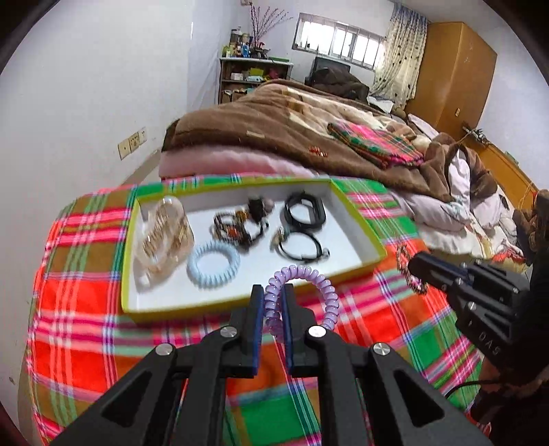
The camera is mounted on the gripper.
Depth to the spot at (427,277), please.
13.1cm

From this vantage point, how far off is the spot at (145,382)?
5.0cm

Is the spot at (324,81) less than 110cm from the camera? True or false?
false

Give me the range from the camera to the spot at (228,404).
12.8cm

